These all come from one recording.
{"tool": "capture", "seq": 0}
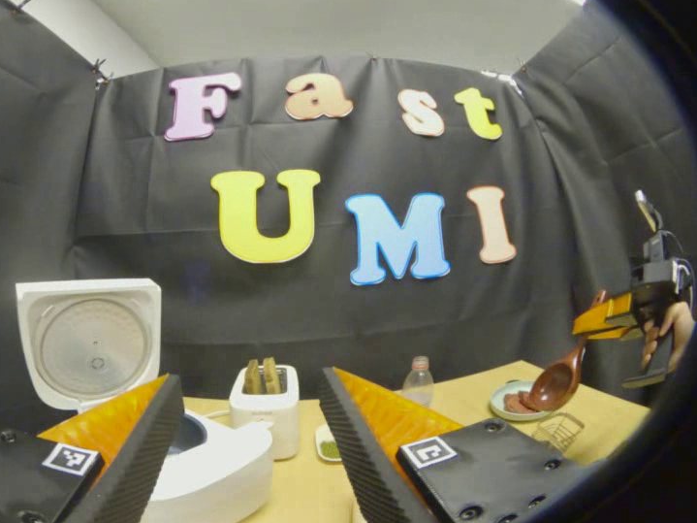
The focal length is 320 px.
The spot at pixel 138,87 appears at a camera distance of 90.7 centimetres.
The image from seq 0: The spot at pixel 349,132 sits 104.8 centimetres from the camera.
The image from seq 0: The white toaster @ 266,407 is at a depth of 51.1 centimetres.
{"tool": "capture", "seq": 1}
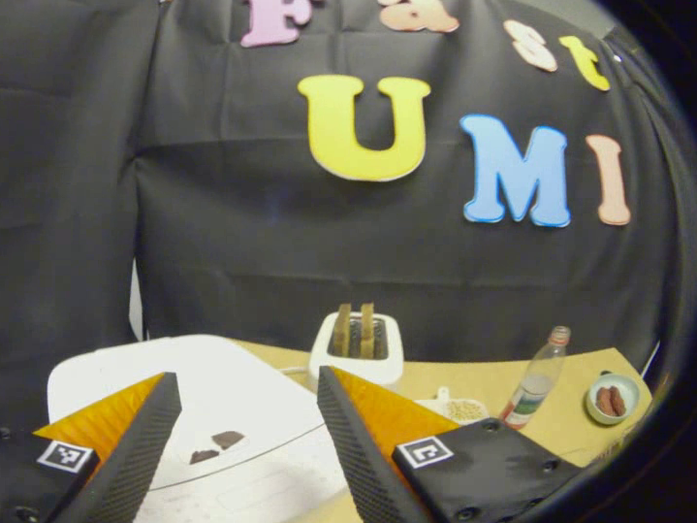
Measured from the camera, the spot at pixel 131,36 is 45.1 centimetres away.
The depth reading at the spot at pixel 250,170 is 61.7 centimetres.
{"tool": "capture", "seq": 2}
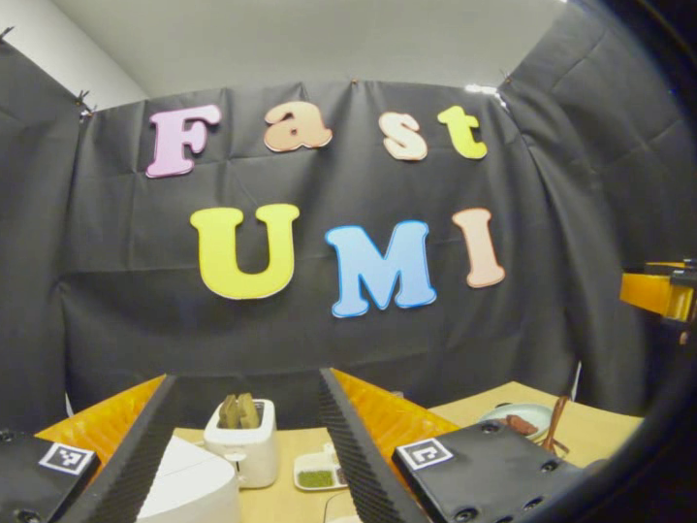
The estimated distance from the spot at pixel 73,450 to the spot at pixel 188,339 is 76.4 centimetres.
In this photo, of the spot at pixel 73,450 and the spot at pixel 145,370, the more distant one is the spot at pixel 145,370.
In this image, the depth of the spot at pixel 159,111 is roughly 83.1 centimetres.
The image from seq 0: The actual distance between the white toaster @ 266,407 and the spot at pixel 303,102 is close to 112.6 centimetres.
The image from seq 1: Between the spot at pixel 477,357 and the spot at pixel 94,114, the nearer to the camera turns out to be the spot at pixel 94,114.
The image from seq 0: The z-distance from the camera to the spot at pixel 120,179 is 85.6 centimetres.
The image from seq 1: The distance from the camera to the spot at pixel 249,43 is 56.5 centimetres.
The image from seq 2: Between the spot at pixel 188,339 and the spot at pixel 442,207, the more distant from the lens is the spot at pixel 442,207.
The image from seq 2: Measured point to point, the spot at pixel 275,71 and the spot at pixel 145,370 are 261.2 centimetres apart.
